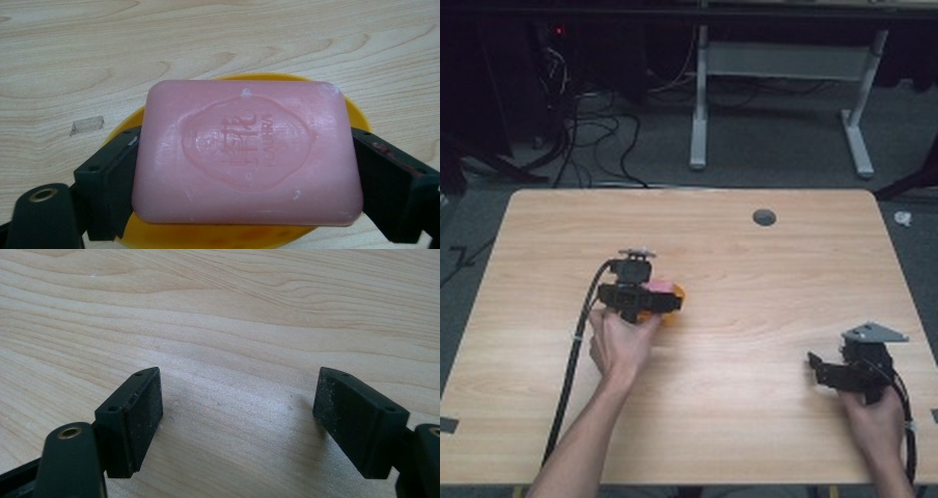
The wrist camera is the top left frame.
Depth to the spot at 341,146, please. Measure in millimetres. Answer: I'd estimate 76 mm.
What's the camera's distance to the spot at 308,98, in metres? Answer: I'd estimate 0.081 m.
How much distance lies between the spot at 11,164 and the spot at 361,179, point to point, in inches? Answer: Approximately 7.6 in.
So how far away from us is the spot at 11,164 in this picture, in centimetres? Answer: It's about 14.2 cm away.
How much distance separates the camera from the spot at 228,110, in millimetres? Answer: Estimated at 78 mm.
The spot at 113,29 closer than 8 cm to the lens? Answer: no
